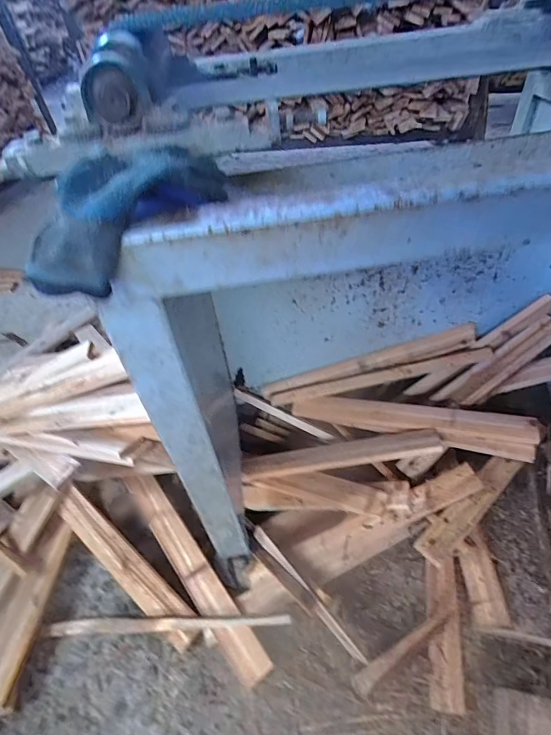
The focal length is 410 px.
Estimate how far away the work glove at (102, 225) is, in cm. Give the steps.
Edge pixels: (39, 291), (206, 156)
Physical size ≈ 17.5 cm
Size in pixels = √((206 − 39)² + (291 − 156)²) = 215 px
Depth = focal length × physical size ÷ size in pixels = 410 × 17.5 ÷ 215 = 33.4 cm
